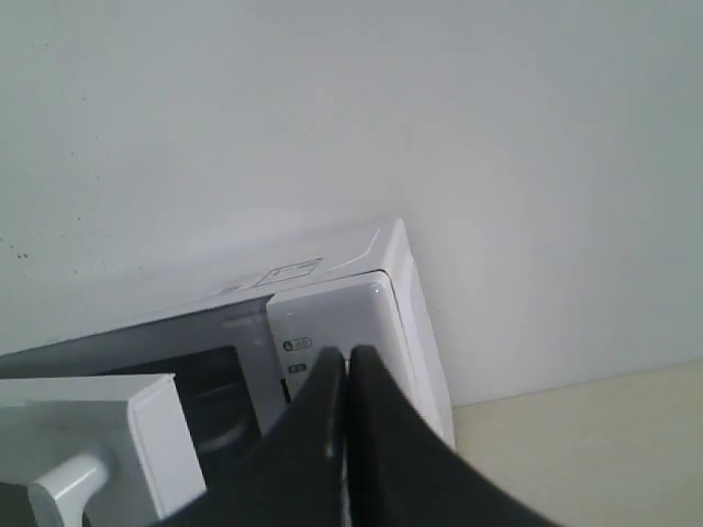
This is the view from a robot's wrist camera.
Question: Which is further into the scene, the spot at (595, 271) or the spot at (539, 488)?
Answer: the spot at (595, 271)

Question: From this vantage point, how far off is the spot at (257, 186)? A rough figure will do.
Answer: 65 cm

Question: Work out whether the spot at (214, 443) or the spot at (260, 144) is the more distant one.
Answer: the spot at (260, 144)

